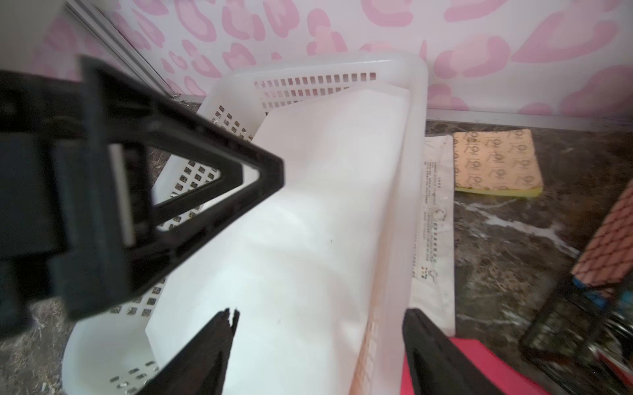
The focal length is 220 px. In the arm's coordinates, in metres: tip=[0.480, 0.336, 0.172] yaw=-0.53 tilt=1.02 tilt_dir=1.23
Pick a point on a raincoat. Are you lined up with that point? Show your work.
Raincoat: pixel (435, 230)
Going straight down, the gripper lands at: (340, 329)
Error right in the picture ≈ 0.090 m
Error up in the picture ≈ 0.089 m
Picture right, in the arm's axes = (cos(yaw), sin(yaw)) = (cos(-0.53), sin(-0.53)) = (0.863, -0.506)
Picture up, in the arm's axes = (-sin(yaw), cos(yaw)) = (0.506, 0.863)
Move = error right · picture right + error up · picture up = 0.090 · (0.863, -0.506) + 0.089 · (0.506, 0.863) = (0.123, 0.031) m
Target = tip + move = (0.480, 0.336) + (0.123, 0.031) = (0.603, 0.367) m
Distance to move = √(0.123² + 0.031²) = 0.127 m
Lined up (within 0.02 m)? 0.127 ≥ 0.02, so no
